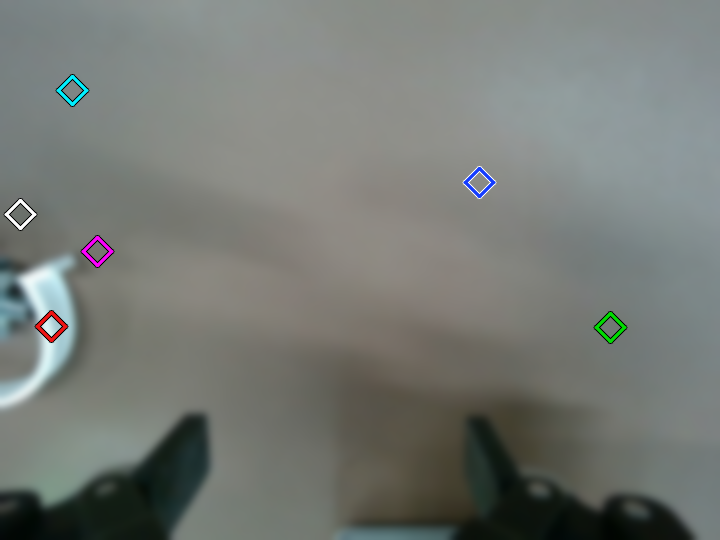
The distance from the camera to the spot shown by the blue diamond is 28.3 centimeters.
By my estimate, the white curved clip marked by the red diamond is 29.5 centimeters from the camera.
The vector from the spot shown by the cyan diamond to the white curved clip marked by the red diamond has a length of 15.5 centimeters.
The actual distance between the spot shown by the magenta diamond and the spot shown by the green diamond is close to 37.5 centimeters.
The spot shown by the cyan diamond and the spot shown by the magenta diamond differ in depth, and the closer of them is the spot shown by the cyan diamond.
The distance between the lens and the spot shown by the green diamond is 32.8 centimeters.
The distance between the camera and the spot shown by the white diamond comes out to 28.8 centimeters.
